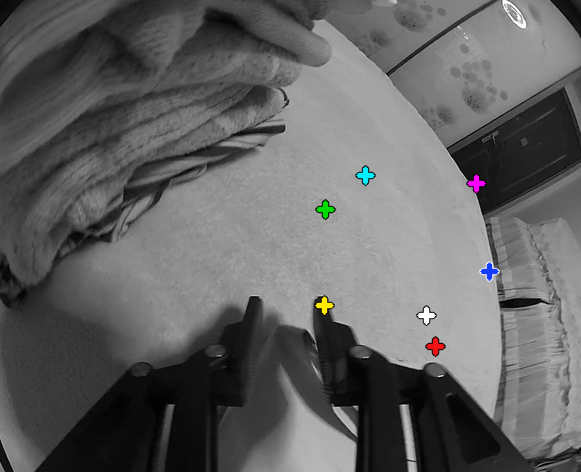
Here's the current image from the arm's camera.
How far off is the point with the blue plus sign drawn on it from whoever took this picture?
about 0.580 metres
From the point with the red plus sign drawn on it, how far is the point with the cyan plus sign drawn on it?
about 0.197 metres
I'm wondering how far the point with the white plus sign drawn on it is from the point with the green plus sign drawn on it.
about 0.156 metres
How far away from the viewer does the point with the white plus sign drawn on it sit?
about 0.219 metres
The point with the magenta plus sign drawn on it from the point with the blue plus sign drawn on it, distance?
about 2.096 metres
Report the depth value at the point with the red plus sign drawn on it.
about 0.211 metres
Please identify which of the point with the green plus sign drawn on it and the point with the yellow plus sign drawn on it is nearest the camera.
the point with the yellow plus sign drawn on it
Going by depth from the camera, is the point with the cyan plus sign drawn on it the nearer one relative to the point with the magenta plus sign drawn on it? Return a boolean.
true
